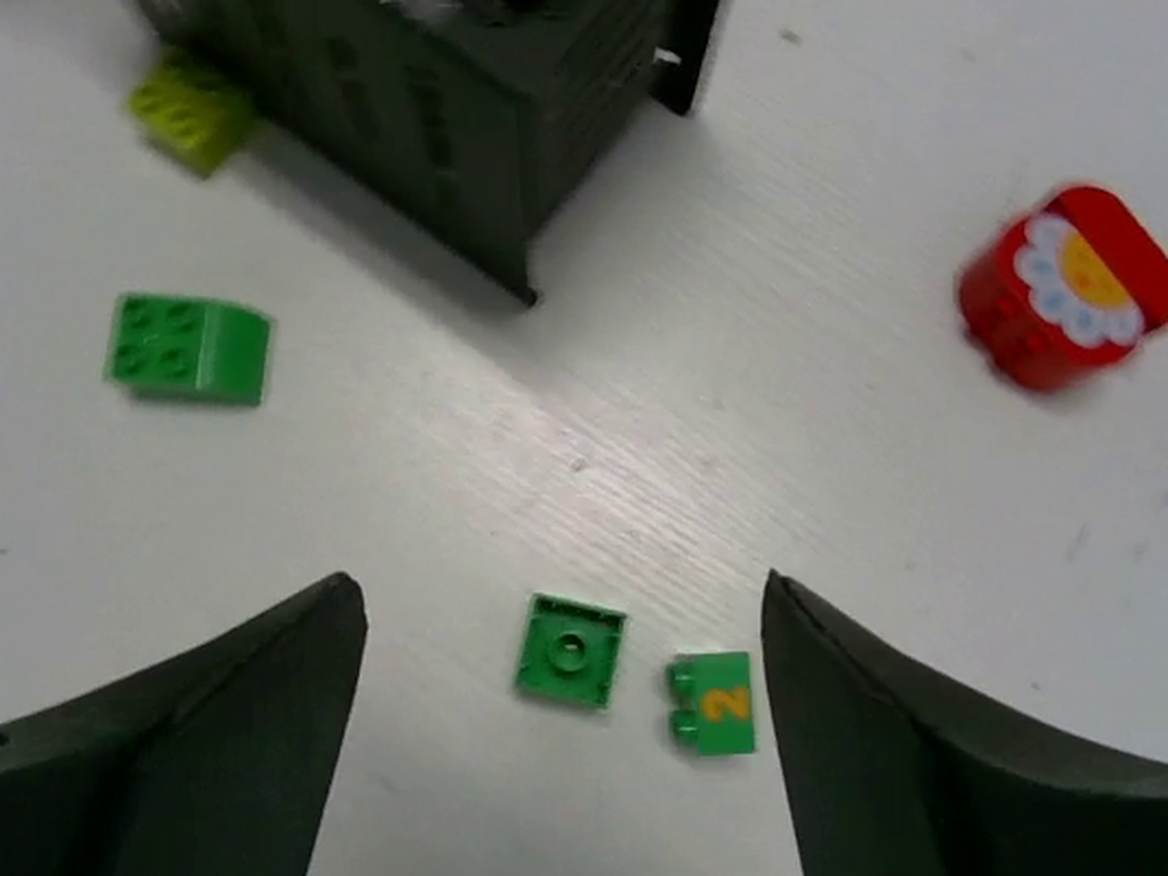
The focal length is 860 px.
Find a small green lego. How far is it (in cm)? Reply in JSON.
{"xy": [175, 347], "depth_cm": 29.2}
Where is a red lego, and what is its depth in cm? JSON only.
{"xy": [1077, 282], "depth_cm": 29.7}
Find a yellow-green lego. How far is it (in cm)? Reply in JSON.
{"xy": [190, 107], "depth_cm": 30.7}
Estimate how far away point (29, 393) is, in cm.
30.9
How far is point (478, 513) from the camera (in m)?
0.308
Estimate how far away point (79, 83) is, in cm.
32.9
